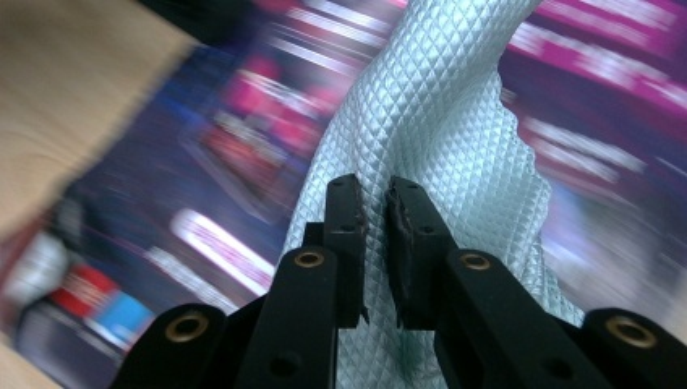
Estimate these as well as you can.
- measured depth of pixel 572,72: 0.13 m
- more remote of pixel 130,21 and pixel 349,154: pixel 130,21
- pixel 154,161 / pixel 349,154 distance: 0.08 m
- pixel 130,21 ↔ pixel 572,72 distance: 0.18 m
- pixel 112,111 z distance from camera: 0.14 m
- depth to pixel 318,34: 0.14 m
